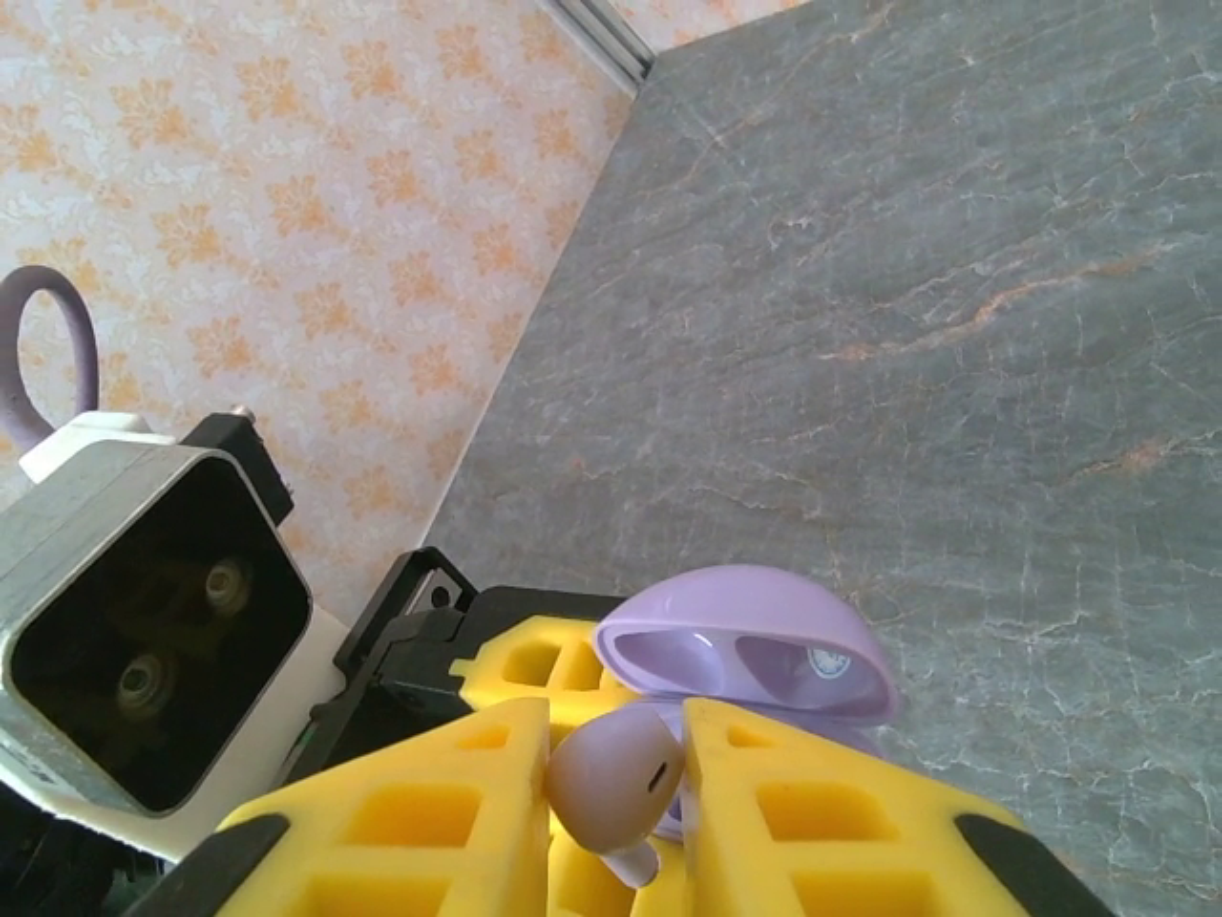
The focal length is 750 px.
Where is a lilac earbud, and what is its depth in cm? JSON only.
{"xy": [617, 768], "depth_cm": 8.3}
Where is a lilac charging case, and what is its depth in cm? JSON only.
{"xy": [757, 639], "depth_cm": 11.0}
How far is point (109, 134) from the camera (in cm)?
58.0
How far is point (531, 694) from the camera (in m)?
0.130
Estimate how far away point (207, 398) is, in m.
0.659
